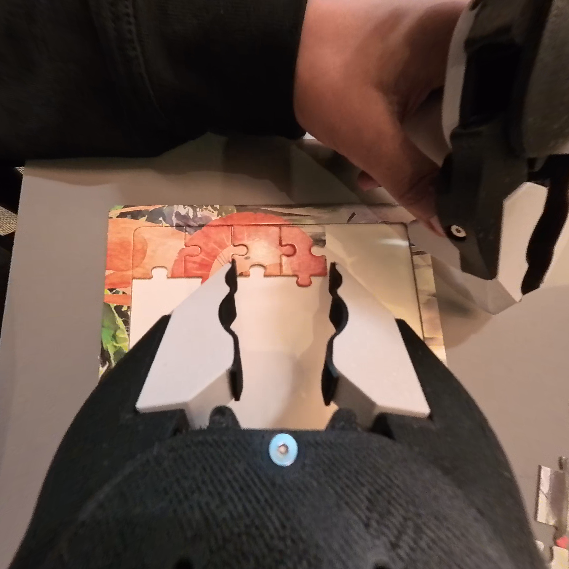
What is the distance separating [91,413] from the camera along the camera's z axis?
0.195 ft

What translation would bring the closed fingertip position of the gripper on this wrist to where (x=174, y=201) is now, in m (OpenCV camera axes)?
(-0.075, -0.043, 0.010)

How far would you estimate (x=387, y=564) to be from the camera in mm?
37

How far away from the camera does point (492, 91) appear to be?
0.07 metres

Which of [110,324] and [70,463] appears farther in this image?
[110,324]

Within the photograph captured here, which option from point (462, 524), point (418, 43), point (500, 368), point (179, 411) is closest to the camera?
point (462, 524)

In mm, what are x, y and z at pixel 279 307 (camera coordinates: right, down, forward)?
(-3, 15, 157)

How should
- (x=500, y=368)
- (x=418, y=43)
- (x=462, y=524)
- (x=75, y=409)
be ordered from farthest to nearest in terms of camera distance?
(x=500, y=368), (x=75, y=409), (x=418, y=43), (x=462, y=524)

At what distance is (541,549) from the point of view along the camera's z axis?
0.470 ft

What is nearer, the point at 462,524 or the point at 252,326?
the point at 462,524

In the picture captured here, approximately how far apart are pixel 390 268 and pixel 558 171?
0.284 feet

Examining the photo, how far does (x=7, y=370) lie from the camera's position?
13.8 cm

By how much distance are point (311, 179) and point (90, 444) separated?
17.6cm

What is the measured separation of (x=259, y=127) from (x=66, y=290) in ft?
0.51

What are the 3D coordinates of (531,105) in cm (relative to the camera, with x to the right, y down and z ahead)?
(6.3, -4.6, 6.1)

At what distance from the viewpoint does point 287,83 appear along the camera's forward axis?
112 mm

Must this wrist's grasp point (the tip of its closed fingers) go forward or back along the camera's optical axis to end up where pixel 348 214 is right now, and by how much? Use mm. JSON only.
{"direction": "forward", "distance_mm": 19}

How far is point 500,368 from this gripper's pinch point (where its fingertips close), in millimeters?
163

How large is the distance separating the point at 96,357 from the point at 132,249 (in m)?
0.07

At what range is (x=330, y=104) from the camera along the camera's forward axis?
0.352 feet

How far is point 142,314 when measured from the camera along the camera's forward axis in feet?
0.49

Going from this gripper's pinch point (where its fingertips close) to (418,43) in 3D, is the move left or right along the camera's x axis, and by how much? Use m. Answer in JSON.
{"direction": "right", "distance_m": 0.050}

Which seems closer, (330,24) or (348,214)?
(330,24)

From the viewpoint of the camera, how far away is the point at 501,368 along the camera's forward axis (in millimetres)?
161

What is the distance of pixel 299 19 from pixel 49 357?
214 millimetres

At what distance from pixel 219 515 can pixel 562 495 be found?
0.23 meters

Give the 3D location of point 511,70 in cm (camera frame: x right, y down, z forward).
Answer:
(6.1, -5.7, 6.4)
